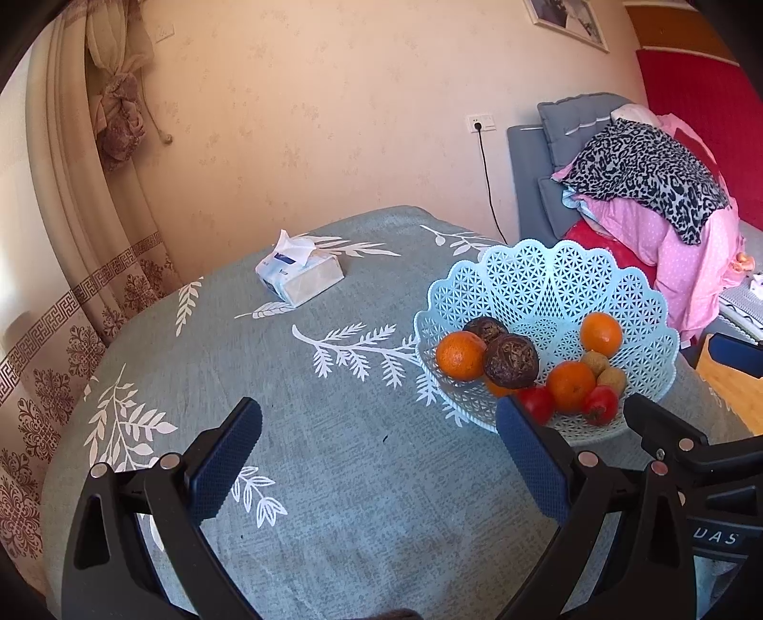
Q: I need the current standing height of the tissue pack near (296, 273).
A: I'd say 5.7 cm.
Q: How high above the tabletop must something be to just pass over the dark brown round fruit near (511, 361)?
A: It reaches 6.0 cm.
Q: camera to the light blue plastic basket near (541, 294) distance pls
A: Depth: 26.8 cm.
